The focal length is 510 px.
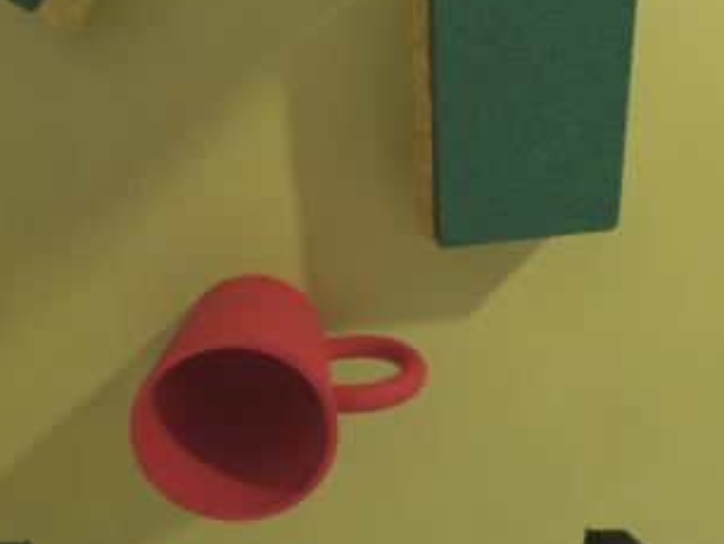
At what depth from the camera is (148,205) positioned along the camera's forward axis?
0.216 metres

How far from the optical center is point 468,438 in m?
0.262

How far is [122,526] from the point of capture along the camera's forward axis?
24.9 centimetres

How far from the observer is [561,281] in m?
0.248

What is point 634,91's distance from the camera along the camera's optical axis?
0.763 ft

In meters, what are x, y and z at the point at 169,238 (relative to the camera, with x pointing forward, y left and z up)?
(0.220, 0.086, 0.014)

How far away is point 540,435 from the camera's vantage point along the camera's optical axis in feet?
0.874

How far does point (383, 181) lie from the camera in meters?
0.227

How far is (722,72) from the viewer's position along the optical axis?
23.6 centimetres

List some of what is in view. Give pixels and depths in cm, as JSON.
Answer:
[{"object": "mug", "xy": [255, 405], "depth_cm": 23.8}, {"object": "sponge", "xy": [523, 67], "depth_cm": 18.9}]
